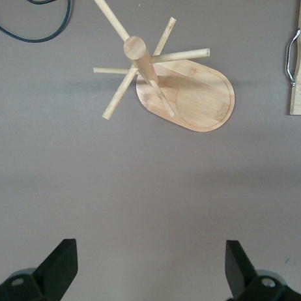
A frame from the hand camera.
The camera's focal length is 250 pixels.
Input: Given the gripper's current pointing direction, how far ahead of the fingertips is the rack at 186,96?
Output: 40.3 centimetres
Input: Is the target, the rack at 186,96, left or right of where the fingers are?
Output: right
